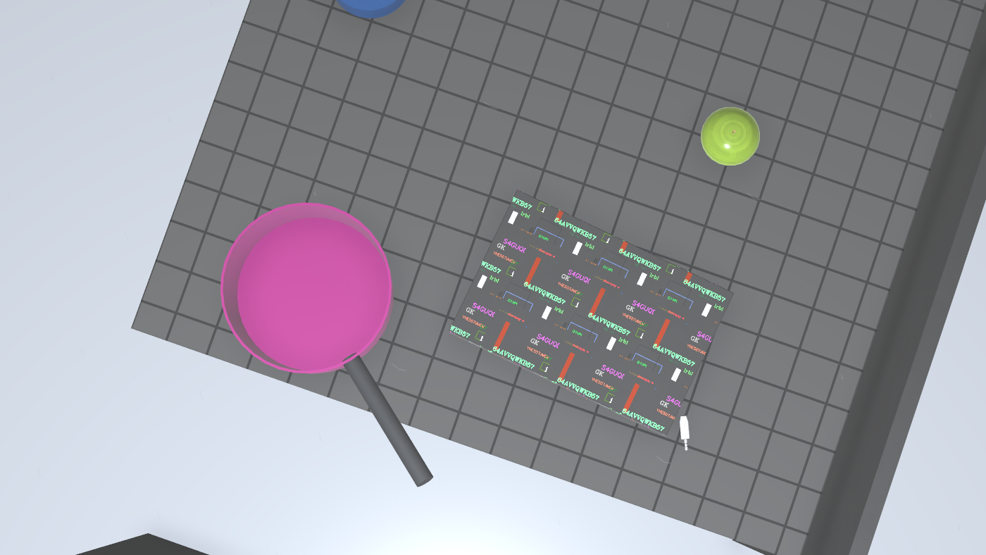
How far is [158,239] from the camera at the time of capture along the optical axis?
130.94 inches

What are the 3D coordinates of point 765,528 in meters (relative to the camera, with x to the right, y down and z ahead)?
(0.330, 0.304, 2.478)

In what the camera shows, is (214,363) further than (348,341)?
Yes

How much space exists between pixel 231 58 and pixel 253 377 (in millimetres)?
902

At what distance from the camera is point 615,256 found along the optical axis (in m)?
2.450

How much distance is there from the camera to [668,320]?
96.25 inches

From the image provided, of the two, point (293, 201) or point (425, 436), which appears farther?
point (425, 436)

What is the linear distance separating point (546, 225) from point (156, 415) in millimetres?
1084

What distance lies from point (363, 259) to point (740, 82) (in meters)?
0.513

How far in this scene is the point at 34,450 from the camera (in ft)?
10.826

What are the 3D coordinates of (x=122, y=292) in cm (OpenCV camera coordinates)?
(-60.1, 2.5, 331.9)

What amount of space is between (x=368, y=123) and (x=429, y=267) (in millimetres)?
194

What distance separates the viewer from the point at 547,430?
248.7 cm

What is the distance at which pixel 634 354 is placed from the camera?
244.2 centimetres

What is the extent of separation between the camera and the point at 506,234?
245.2 centimetres

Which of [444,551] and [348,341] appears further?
[444,551]

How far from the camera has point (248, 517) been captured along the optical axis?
3.292m

